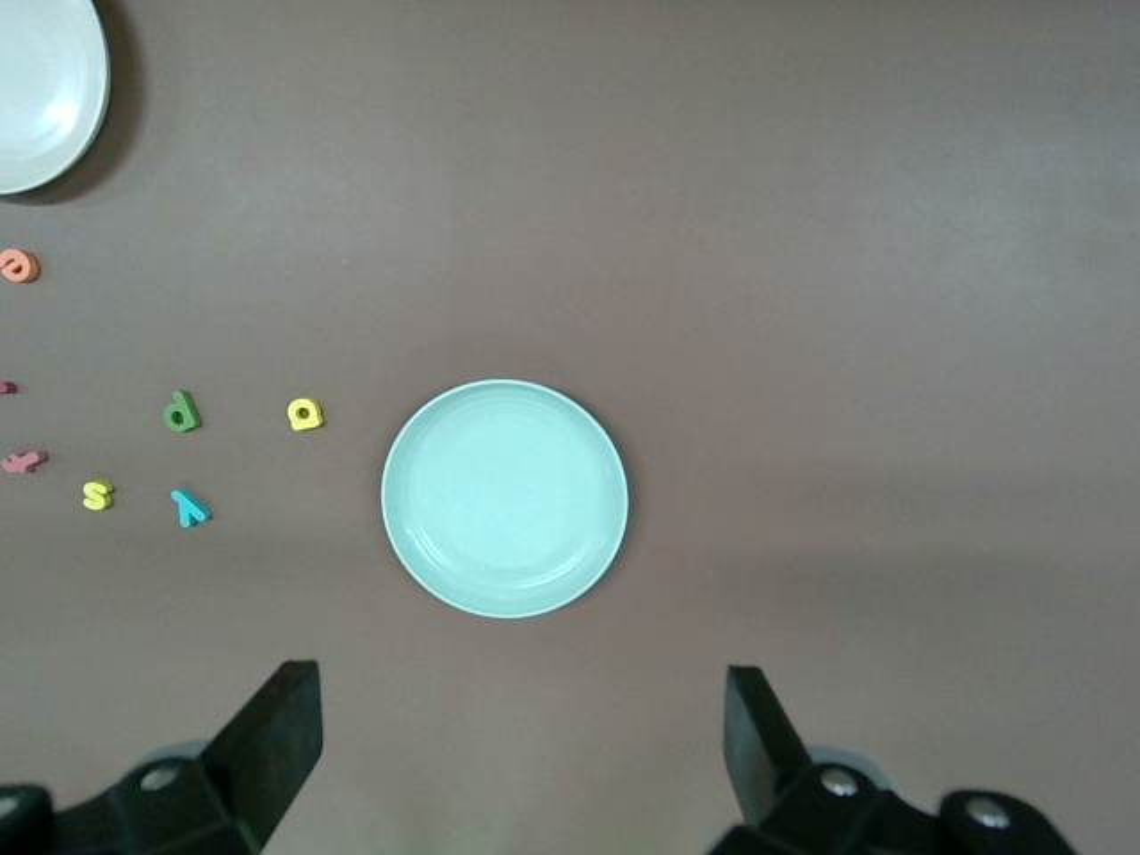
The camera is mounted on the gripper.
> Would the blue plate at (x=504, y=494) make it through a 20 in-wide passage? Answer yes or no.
yes
